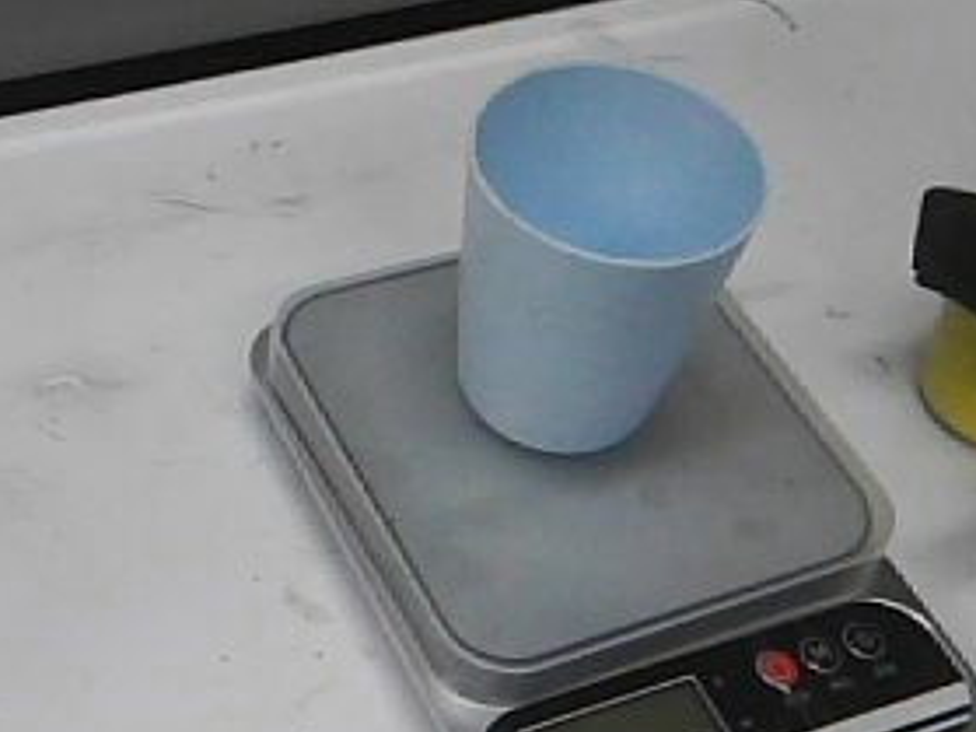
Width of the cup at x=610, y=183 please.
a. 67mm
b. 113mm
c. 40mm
a
